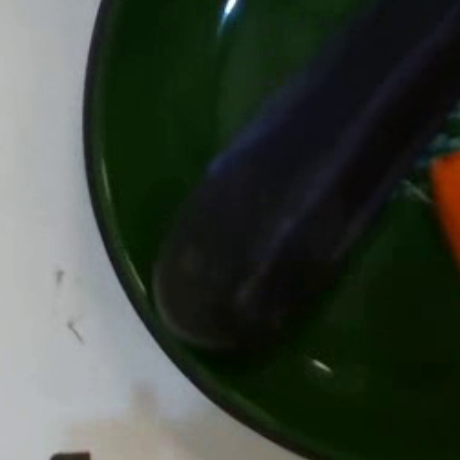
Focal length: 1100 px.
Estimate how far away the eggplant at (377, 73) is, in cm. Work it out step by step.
Physical span ≈ 4.1 cm
Opposite edges: (331, 39), (442, 122)
Span in pixels = √((442 - 331)² + (122 - 39)²) = 139 px
Depth = focal length × physical span / span in pixels = 1100 × 4.1 / 139 = 32.4 cm
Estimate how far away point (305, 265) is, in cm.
32.2
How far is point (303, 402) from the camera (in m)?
0.34
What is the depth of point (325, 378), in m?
0.35
